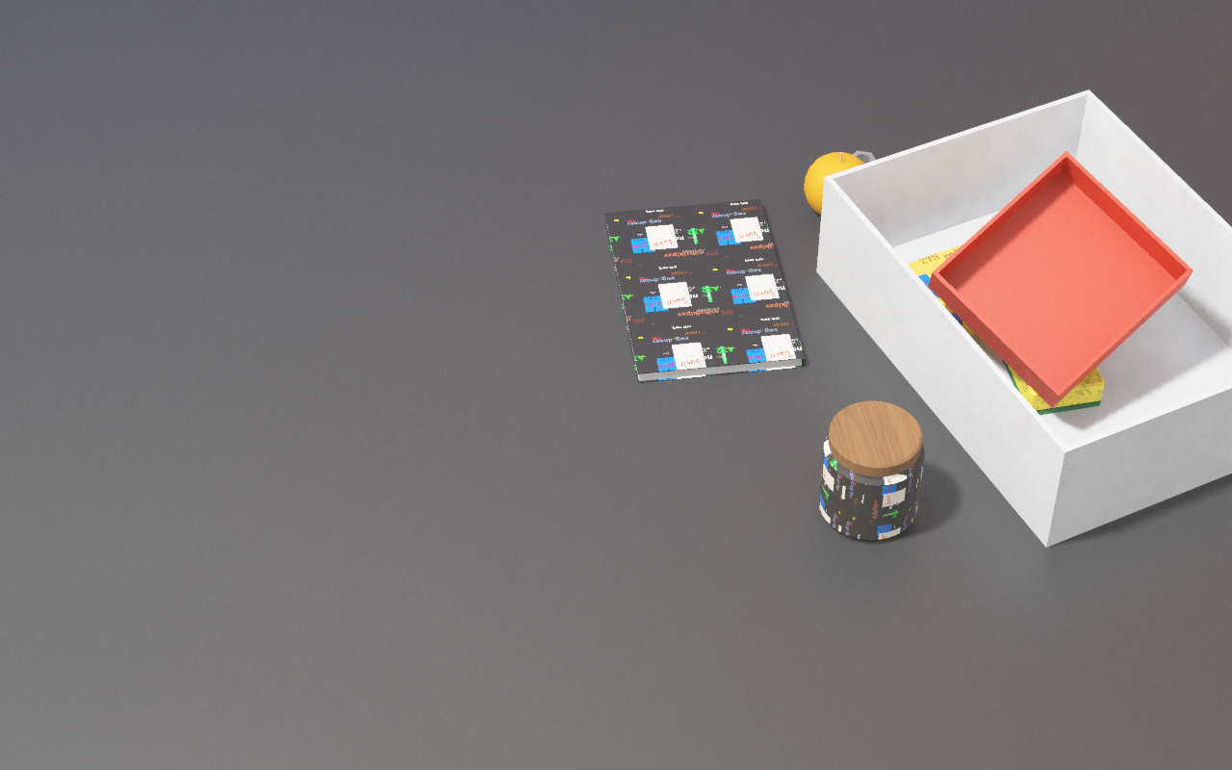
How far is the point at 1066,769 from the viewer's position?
190.7 centimetres

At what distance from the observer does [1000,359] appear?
7.341 ft

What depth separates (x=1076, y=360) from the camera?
2168mm

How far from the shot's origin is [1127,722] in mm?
1941

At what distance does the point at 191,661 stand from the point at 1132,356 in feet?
3.003

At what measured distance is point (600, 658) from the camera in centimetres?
198.7

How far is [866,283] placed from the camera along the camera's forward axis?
223.4cm

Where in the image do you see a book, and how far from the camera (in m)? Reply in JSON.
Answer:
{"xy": [702, 292], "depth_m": 2.288}

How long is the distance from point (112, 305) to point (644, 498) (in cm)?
56.8

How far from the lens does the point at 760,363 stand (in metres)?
2.225

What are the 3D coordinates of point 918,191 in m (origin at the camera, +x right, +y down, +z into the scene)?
(0.294, -0.188, 2.312)

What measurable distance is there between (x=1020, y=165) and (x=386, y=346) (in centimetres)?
65.2

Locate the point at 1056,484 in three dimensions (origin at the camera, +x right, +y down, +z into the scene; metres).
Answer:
(0.374, 0.085, 2.022)

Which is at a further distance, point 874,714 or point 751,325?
point 751,325

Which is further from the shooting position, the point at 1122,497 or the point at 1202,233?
the point at 1202,233

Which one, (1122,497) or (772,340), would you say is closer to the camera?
(1122,497)

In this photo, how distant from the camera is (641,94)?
2527mm

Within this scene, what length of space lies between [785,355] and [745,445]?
112 mm
